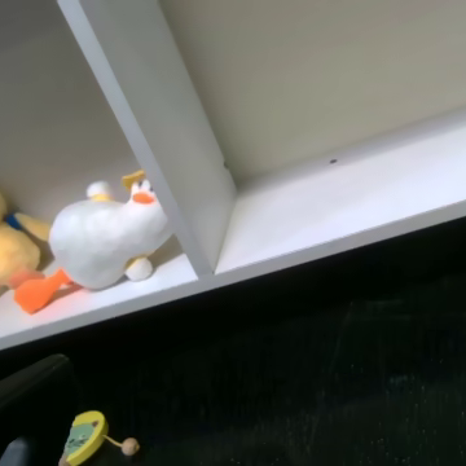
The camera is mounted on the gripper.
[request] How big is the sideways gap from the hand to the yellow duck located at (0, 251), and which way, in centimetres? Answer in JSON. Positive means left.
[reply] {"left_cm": 28.6}
